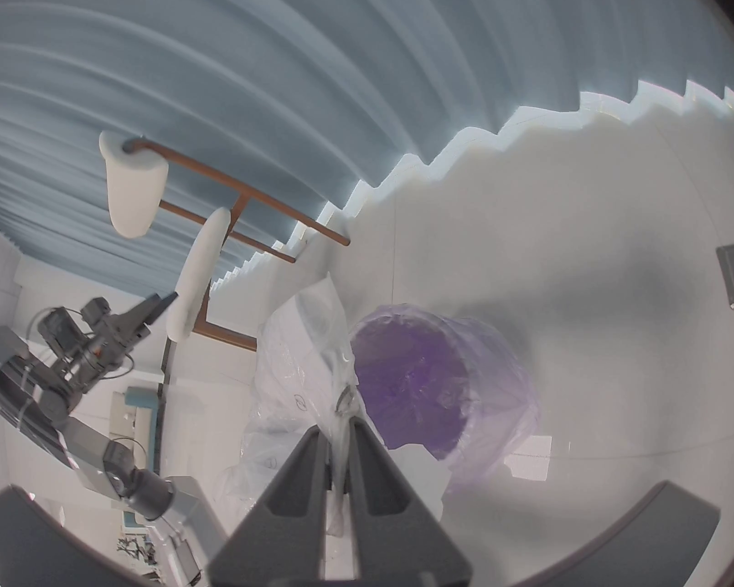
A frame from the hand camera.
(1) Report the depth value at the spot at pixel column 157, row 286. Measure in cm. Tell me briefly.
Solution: Depth: 182.6 cm.
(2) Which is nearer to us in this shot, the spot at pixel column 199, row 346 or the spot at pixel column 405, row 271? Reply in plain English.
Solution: The spot at pixel column 405, row 271, by the look of it.
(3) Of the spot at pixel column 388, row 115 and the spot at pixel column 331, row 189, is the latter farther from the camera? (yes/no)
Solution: Yes
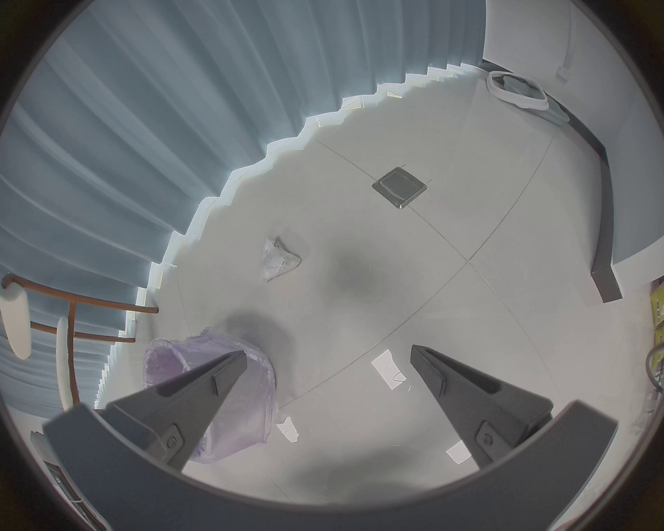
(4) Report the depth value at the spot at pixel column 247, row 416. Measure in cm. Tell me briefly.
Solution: Depth: 22.0 cm.
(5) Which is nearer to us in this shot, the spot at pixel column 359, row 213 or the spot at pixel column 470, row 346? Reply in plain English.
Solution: The spot at pixel column 470, row 346, by the look of it.
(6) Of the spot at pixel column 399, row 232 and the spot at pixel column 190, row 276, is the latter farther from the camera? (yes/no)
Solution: Yes
